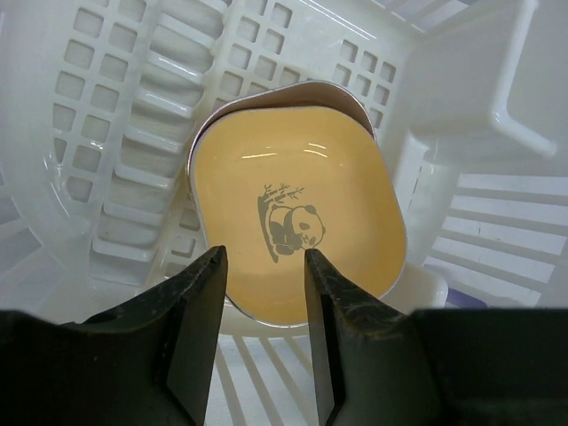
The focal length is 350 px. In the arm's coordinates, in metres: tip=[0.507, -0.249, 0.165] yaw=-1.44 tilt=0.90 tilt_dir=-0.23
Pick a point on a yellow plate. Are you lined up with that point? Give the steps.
Yellow plate: at (293, 223)
Spot straight below the gripper: (229, 239)
Gap right in the image ≈ 0.039 m
Gap up in the image ≈ 0.009 m
Image right, in the arm's axes = (cos(yaw), sin(yaw)) = (cos(-1.44), sin(-1.44)) = (0.130, -0.991)
Image up, in the arm's axes = (-sin(yaw), cos(yaw)) = (0.991, 0.130)
Move = gap right * image right + gap up * image up = 0.039 * (0.130, -0.991) + 0.009 * (0.991, 0.130) = (0.014, -0.037) m
New position = tip + move = (0.507, -0.249) + (0.014, -0.037) = (0.521, -0.286) m
Distance to move = sqrt(0.014^2 + (-0.037)^2) = 0.040 m
Lined up (within 0.02 m)? 0.040 >= 0.02, so no
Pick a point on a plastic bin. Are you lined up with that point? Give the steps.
Plastic bin: at (125, 133)
Spot straight below the gripper: (229, 239)
Gap right in the image ≈ -0.054 m
Gap up in the image ≈ 0.070 m
Image right, in the arm's axes = (cos(yaw), sin(yaw)) = (cos(-1.44), sin(-1.44)) = (0.130, -0.991)
Image up, in the arm's axes = (-sin(yaw), cos(yaw)) = (0.991, 0.130)
Move = gap right * image right + gap up * image up = -0.054 * (0.130, -0.991) + 0.070 * (0.991, 0.130) = (0.062, 0.063) m
New position = tip + move = (0.507, -0.249) + (0.062, 0.063) = (0.569, -0.186) m
Distance to move = sqrt(0.062^2 + 0.063^2) = 0.088 m
Lined up (within 0.02 m)? 0.088 >= 0.02, so no
